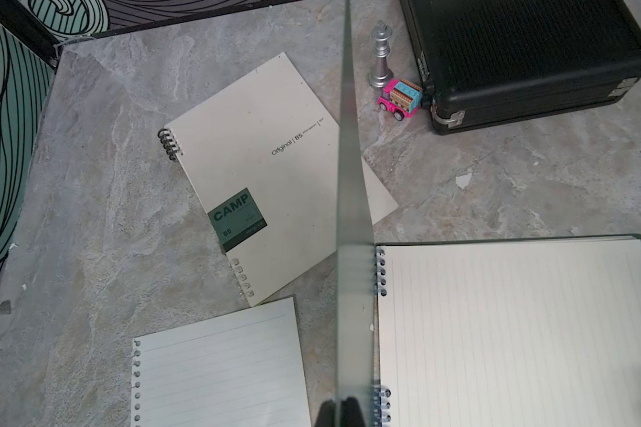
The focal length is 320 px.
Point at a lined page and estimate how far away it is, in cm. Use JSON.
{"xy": [219, 390], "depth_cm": 31.5}
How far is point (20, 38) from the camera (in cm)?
50.1
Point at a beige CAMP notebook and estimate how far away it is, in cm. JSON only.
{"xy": [254, 143], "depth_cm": 40.0}
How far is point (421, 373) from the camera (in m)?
0.298
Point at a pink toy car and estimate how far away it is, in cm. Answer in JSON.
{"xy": [400, 96], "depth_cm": 36.3}
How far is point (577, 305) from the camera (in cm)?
30.1
